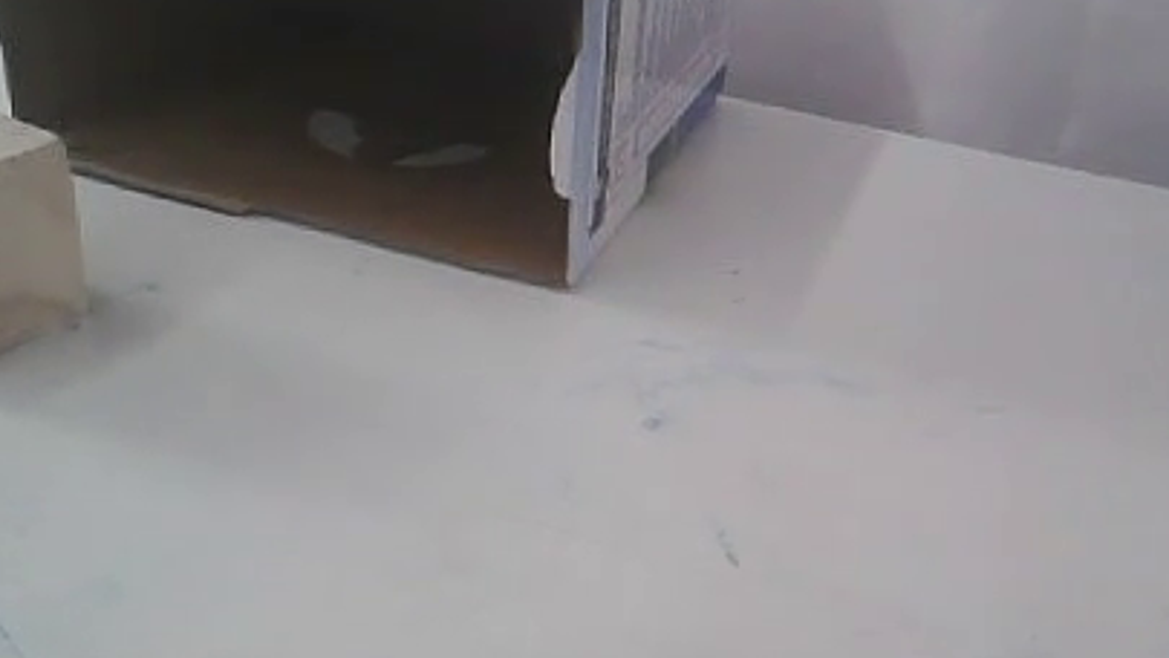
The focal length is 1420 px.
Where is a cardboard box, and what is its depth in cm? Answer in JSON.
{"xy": [428, 59], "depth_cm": 72.1}
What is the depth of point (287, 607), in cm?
37.7
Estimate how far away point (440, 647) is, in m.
0.37
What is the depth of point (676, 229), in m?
0.60
